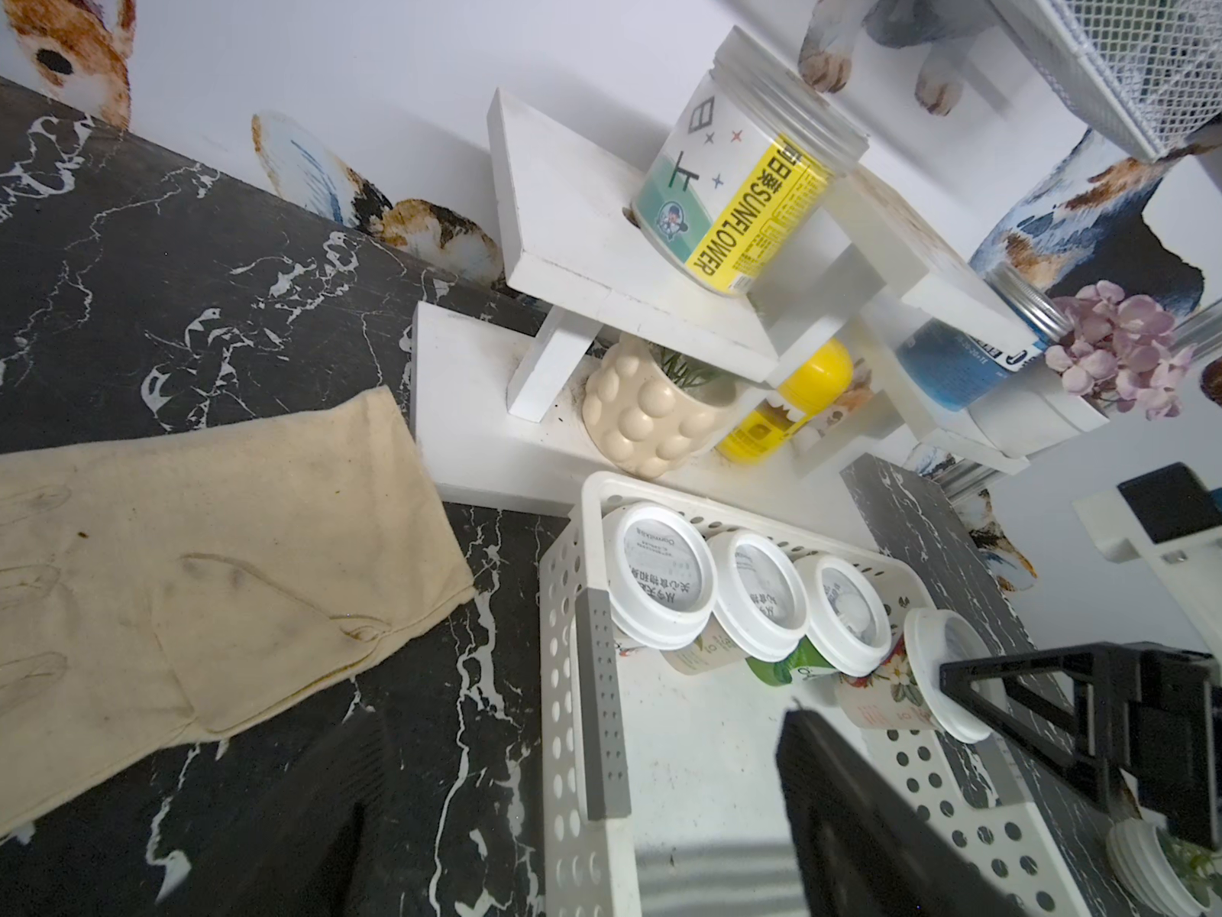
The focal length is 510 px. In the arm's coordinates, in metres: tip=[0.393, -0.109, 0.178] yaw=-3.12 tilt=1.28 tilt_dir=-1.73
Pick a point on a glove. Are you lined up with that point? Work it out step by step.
Glove: pixel (147, 594)
Where the gripper would land if lowered straight down: (375, 857)
Offset right in the picture ~ -0.109 m
Offset up in the picture ~ 0.069 m
Picture right, in the arm's axes = (cos(yaw), sin(yaw)) = (cos(-3.12), sin(-3.12)) = (-1.000, -0.022)
Picture up, in the arm's axes = (-sin(yaw), cos(yaw)) = (0.022, -1.000)
Move = offset right * picture right + offset up * picture up = -0.109 * (-1.000, -0.022) + 0.069 * (0.022, -1.000) = (0.111, -0.067) m
New position = tip + move = (0.393, -0.109) + (0.111, -0.067) = (0.504, -0.176) m
Length of the move = sqrt(0.111**2 + (-0.067)**2) = 0.130 m
Lined up (within 0.02 m)? 0.130 >= 0.02, so no
